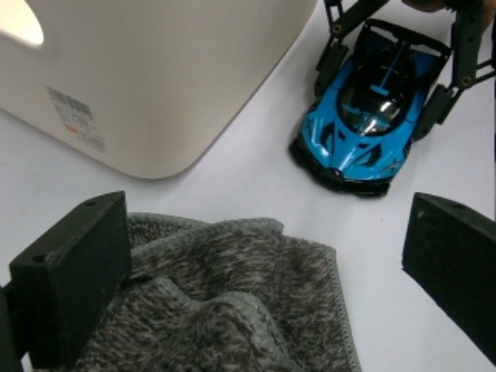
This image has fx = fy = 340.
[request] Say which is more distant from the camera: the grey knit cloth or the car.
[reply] the car
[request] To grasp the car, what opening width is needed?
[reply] 6 centimetres
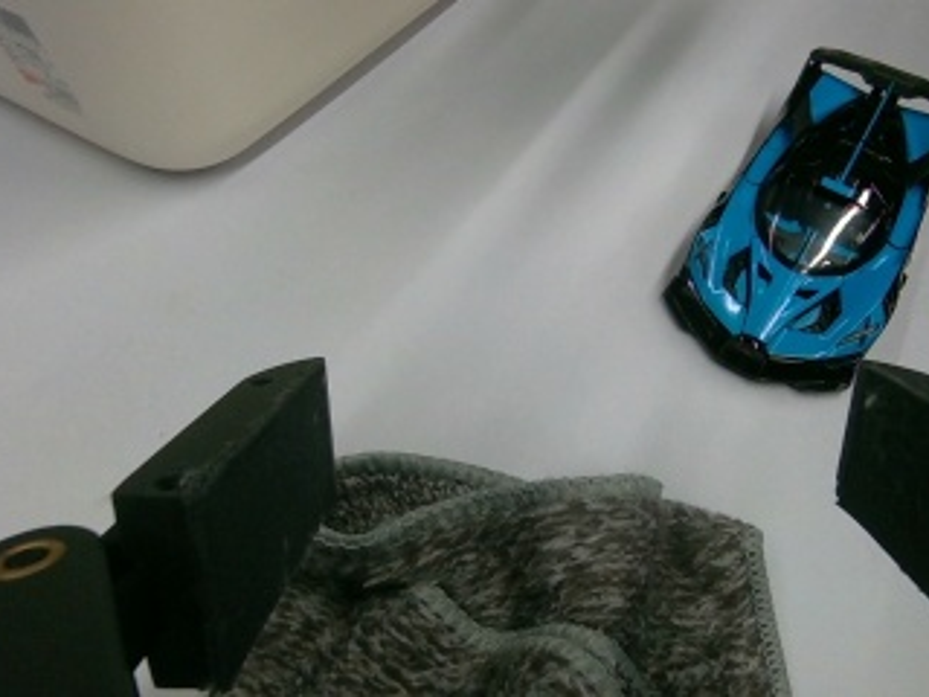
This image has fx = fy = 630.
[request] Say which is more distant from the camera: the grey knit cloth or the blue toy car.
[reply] the blue toy car
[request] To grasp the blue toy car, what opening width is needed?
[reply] 6 centimetres
